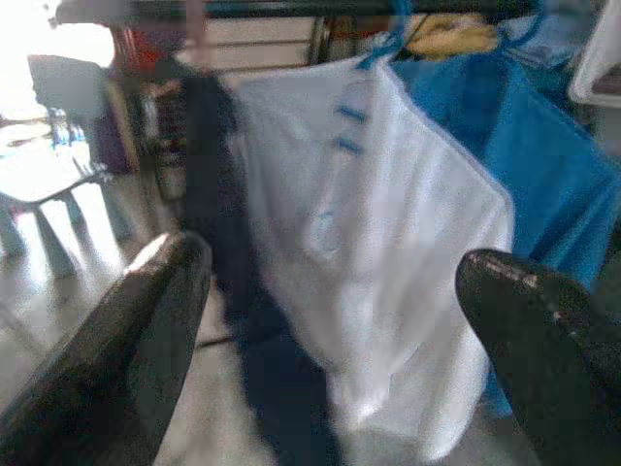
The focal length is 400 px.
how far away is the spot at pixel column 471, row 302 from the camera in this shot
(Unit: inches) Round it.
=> 4
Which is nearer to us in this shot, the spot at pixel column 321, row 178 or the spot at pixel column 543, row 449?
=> spot at pixel column 543, row 449
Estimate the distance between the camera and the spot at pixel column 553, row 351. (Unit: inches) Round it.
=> 3
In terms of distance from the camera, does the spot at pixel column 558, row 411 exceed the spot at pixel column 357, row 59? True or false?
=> false
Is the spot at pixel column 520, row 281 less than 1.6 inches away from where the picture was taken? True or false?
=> false
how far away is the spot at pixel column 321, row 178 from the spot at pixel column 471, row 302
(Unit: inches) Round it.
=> 15
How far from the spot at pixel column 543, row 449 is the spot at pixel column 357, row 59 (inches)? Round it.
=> 15
